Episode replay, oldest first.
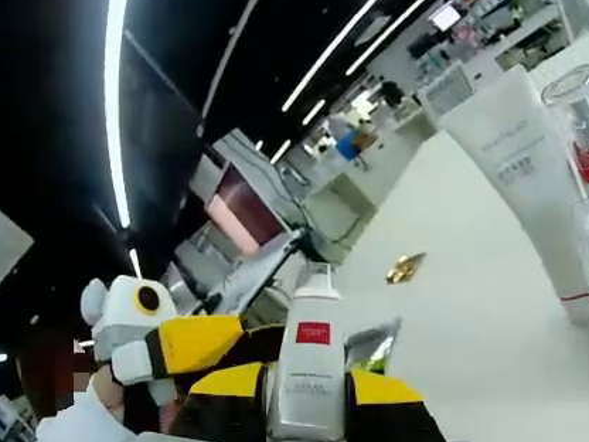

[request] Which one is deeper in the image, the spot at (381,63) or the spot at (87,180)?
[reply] Farther: the spot at (381,63)
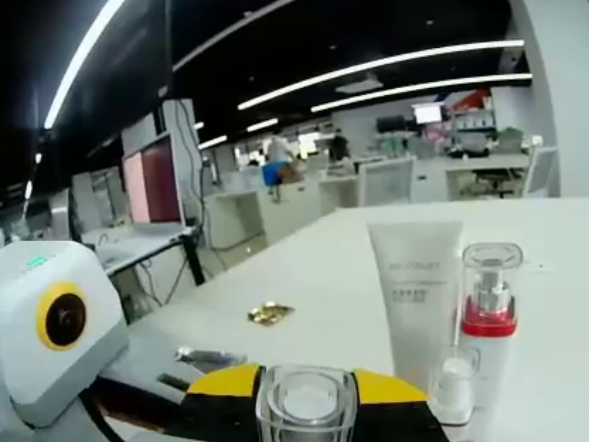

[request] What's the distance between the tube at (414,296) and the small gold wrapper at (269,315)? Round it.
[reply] 35 centimetres or so.
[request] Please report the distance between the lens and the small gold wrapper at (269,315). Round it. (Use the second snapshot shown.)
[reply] Looks like 48 centimetres.
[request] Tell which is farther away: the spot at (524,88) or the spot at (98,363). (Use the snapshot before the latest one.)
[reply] It would be the spot at (98,363).
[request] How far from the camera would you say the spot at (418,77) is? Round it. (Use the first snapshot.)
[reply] 430 centimetres, roughly.
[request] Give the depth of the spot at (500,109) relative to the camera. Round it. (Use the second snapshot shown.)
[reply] I'd estimate 412 centimetres.
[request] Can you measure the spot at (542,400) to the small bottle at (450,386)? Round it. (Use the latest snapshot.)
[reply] Around 17 centimetres, point to point.
